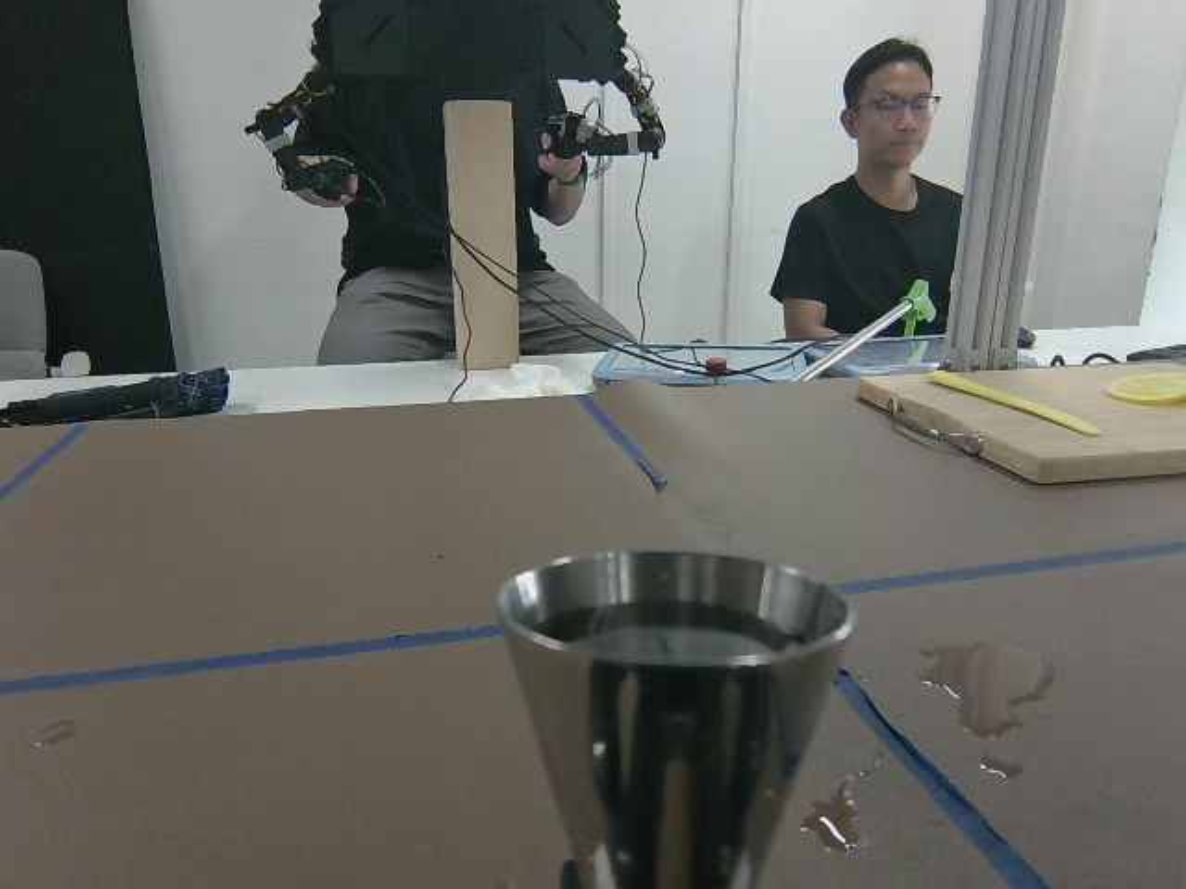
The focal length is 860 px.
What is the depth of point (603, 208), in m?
2.644
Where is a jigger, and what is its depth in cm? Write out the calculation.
Location: (671, 723)
Opposite edges: (530, 719), (818, 719)
Span in pixels = 818 - 530 = 288 px
Real span ~ 5.3 cm
Depth = focal length * real span / span in pixels = 860 * 5.3 / 288 = 15.8 cm
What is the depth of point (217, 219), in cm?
234.1
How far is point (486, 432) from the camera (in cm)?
66.0
